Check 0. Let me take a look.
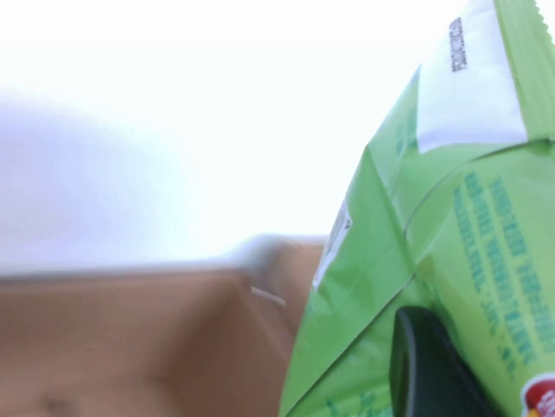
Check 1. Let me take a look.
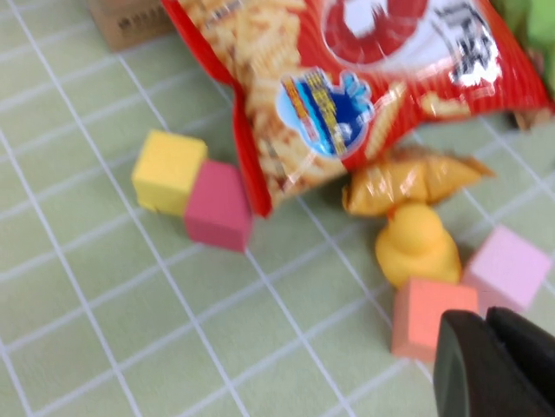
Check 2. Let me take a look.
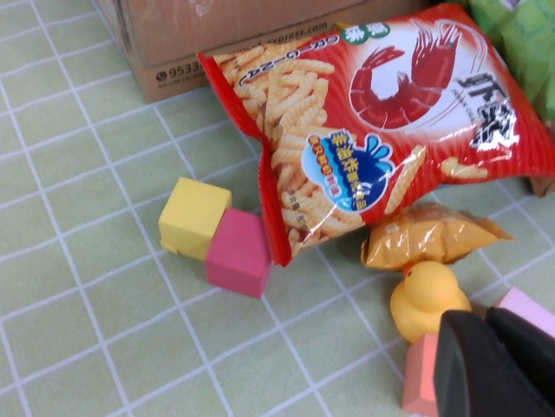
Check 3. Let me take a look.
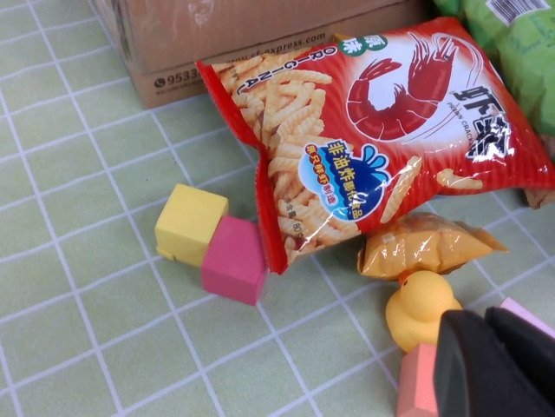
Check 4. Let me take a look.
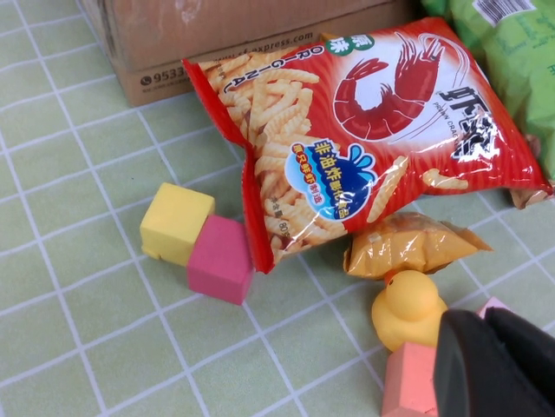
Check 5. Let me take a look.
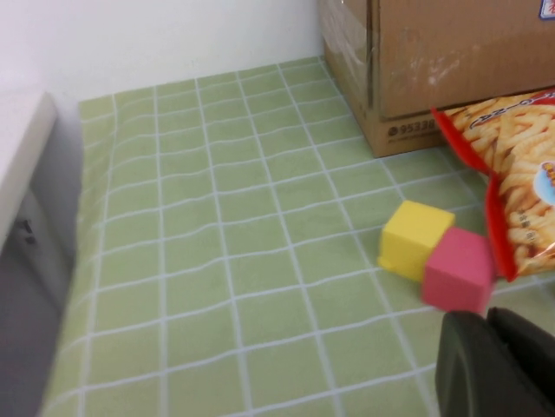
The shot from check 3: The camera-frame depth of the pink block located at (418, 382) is 288 millimetres.
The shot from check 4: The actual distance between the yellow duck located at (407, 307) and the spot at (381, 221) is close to 58 millimetres.
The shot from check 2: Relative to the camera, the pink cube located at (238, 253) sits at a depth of 311 millimetres.
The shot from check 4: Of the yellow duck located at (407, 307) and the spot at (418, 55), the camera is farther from the spot at (418, 55).
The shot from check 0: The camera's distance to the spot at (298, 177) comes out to 426 millimetres.
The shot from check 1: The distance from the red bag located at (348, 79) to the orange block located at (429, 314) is 141 millimetres.
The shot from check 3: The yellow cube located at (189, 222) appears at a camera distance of 323 millimetres.
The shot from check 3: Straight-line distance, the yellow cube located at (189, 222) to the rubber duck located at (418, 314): 149 millimetres.
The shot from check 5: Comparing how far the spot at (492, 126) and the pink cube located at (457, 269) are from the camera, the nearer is the pink cube located at (457, 269).
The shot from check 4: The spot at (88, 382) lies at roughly 303 millimetres from the camera.
